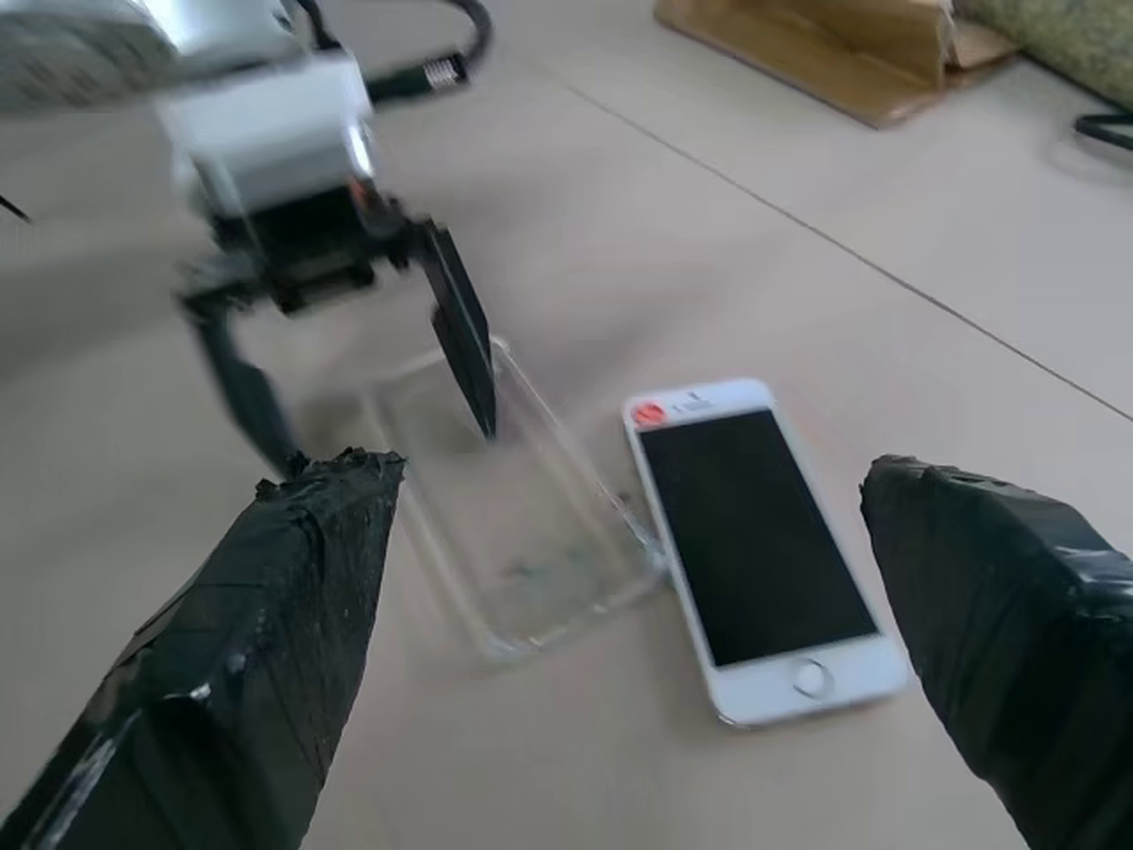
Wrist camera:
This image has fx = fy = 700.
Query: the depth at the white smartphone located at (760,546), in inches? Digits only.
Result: 8.6
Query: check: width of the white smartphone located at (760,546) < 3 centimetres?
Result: No
